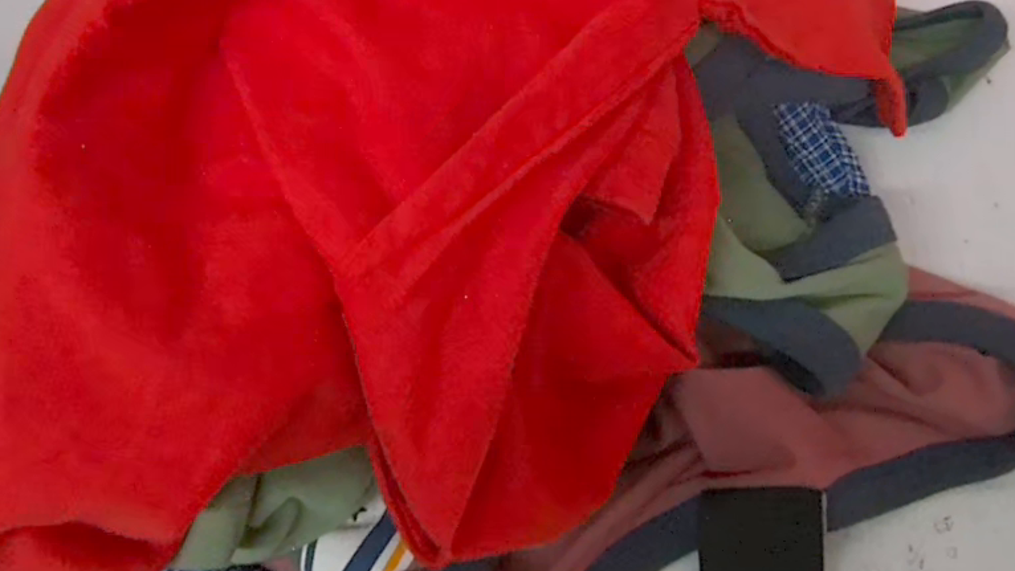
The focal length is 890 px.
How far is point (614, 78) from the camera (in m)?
0.229
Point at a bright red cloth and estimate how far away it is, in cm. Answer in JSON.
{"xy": [329, 208], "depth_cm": 21.4}
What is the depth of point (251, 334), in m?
0.205
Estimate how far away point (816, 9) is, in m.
0.305
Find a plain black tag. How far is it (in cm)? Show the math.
Location: (762, 529)
Edges: (698, 559), (823, 559)
Size in pixels = 823 − 698 = 125 px
Actual size ≈ 3.8 cm
Distance from the camera = focal length × actual size / size in pixels = 890 × 3.8 / 125 = 27.1 cm
